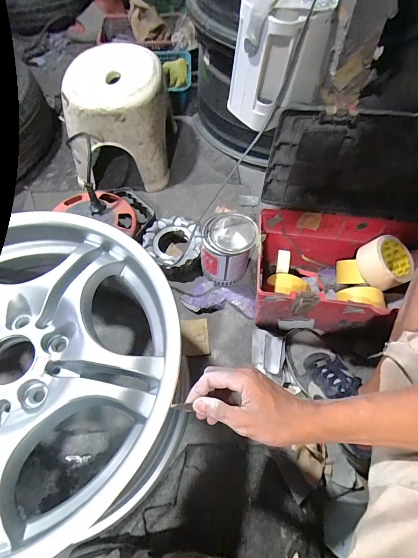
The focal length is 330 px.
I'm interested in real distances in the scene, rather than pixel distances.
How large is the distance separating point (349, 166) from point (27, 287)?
0.563 m

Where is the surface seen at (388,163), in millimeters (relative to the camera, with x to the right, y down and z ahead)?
(305, -196, 553)

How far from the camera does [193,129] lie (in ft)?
3.175

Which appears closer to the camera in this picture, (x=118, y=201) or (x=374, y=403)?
(x=374, y=403)

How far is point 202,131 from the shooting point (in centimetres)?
97.0

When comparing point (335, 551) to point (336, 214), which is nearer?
point (335, 551)

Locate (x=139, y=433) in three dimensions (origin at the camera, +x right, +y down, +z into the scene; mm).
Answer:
(-86, 190, 399)

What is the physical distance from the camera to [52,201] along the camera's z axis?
2.795 ft

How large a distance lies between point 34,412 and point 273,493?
0.387 meters

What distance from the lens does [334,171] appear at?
583mm

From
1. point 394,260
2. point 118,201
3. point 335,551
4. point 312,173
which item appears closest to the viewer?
point 335,551

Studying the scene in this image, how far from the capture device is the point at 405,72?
971 mm

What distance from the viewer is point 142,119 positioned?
0.709m

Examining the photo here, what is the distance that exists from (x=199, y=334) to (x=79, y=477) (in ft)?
1.034

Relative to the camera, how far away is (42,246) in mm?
548

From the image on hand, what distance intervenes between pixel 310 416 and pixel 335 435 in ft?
0.094

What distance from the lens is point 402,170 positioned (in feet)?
1.846

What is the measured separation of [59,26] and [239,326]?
1.325m

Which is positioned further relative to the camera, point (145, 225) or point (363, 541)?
point (145, 225)

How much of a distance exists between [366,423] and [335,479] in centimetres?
31.9

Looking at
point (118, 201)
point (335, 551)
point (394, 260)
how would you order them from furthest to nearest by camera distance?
point (118, 201), point (394, 260), point (335, 551)

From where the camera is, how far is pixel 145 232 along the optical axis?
73.5 cm

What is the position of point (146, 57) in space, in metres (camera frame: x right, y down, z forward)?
(-0.146, -0.515, 0.757)
